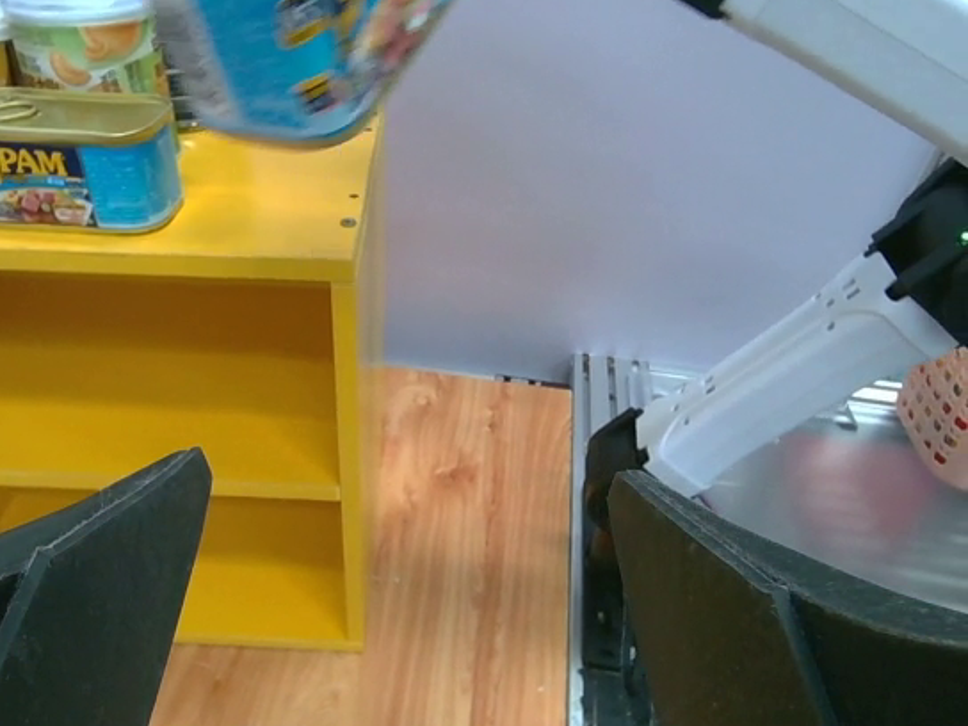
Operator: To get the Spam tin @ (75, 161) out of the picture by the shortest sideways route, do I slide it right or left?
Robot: left
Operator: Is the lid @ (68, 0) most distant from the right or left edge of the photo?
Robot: right
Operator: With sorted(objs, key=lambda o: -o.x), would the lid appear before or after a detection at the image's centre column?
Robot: after
